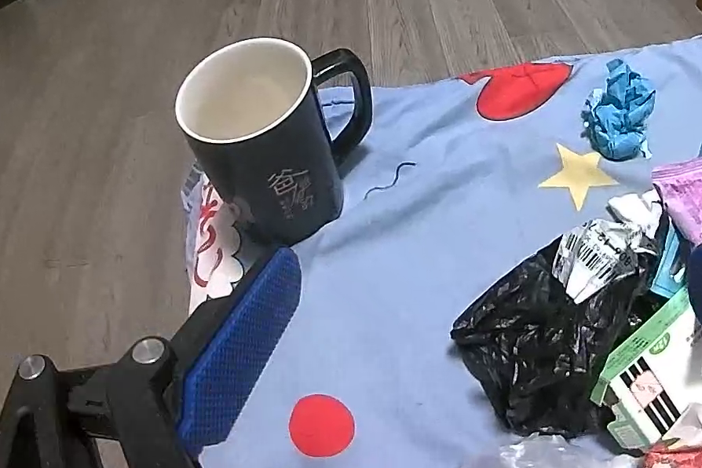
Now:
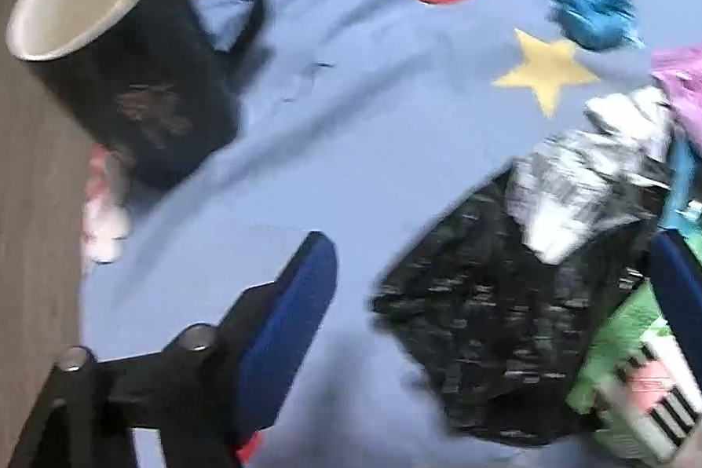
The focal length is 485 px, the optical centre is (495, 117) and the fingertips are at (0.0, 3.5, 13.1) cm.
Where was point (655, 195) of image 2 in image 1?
[648, 258]
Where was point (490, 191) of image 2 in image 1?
[538, 260]
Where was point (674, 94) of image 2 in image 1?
[666, 195]
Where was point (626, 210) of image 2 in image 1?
[630, 269]
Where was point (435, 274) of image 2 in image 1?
[498, 315]
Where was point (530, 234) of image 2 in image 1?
[566, 287]
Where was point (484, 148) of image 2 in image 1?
[533, 232]
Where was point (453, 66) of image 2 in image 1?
[509, 171]
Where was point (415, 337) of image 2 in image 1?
[480, 361]
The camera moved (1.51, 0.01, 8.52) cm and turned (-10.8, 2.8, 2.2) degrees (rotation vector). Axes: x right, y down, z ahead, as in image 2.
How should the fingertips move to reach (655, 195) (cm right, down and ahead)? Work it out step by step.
Same point in image 1: (648, 258)
Lens distortion: too large to triangulate
Depth ~ 13.8 cm
Right of the camera ~ 4.8 cm
Down from the camera ~ 2.3 cm
From the fingertips = (right, down, depth) - fingertips = (4.8, 2.3, 13.8) - (0.0, 3.5, 13.1) = (4.8, -1.2, 0.7) cm
If I closed now, would that point be between the fingertips? maybe
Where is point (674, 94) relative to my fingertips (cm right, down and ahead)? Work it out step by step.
Same point in image 1: (666, 195)
Lens distortion: too large to triangulate
Depth ~ 16.8 cm
Right of the camera ~ 6.5 cm
Down from the camera ~ -0.8 cm
From the fingertips = (right, down, depth) - fingertips = (6.5, -0.8, 16.8) - (0.0, 3.5, 13.1) = (6.5, -4.3, 3.7) cm
If I closed now, would that point be between the fingertips? no
